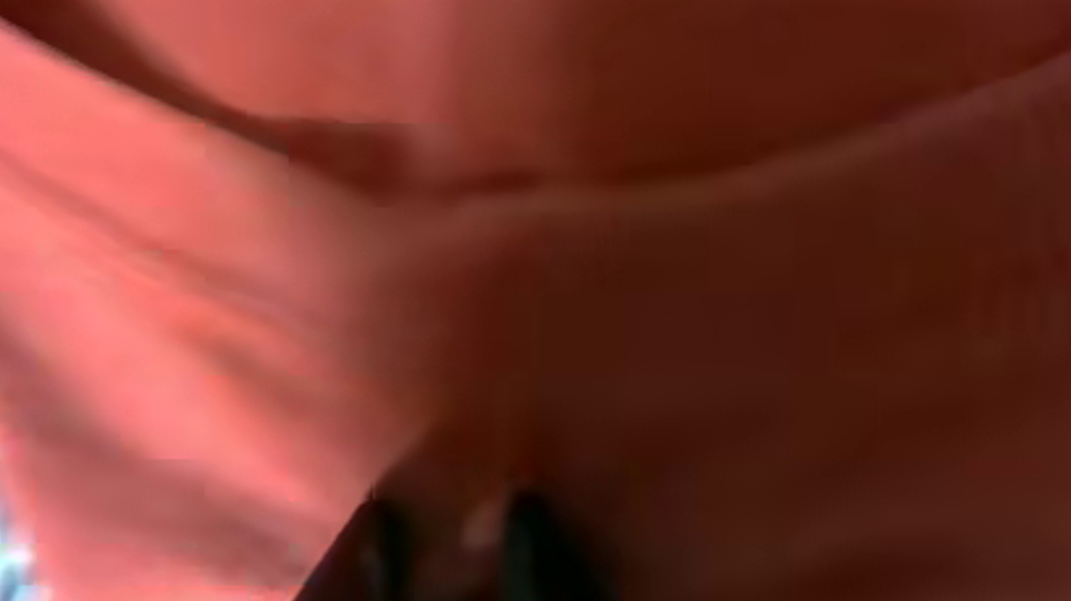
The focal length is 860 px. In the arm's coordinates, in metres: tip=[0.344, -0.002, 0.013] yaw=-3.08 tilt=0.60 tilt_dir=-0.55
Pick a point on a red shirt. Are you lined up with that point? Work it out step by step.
Red shirt: at (534, 182)
Going straight down, the gripper lands at: (500, 526)
Gap right in the picture: about -0.002 m
Gap up in the picture: about 0.042 m
Picture right, in the arm's axes = (cos(yaw), sin(yaw)) = (cos(-3.08), sin(-3.08)) = (-0.998, -0.062)
Picture up, in the arm's axes = (-sin(yaw), cos(yaw)) = (0.062, -0.998)
Move = gap right * picture right + gap up * picture up = -0.002 * (-0.998, -0.062) + 0.042 * (0.062, -0.998) = (0.005, -0.042) m
New position = tip + move = (0.344, -0.002) + (0.005, -0.042) = (0.349, -0.044) m
Length of the move = sqrt(0.005^2 + (-0.042)^2) = 0.042 m
Lined up (within 0.02 m)? 0.042 >= 0.02, so no
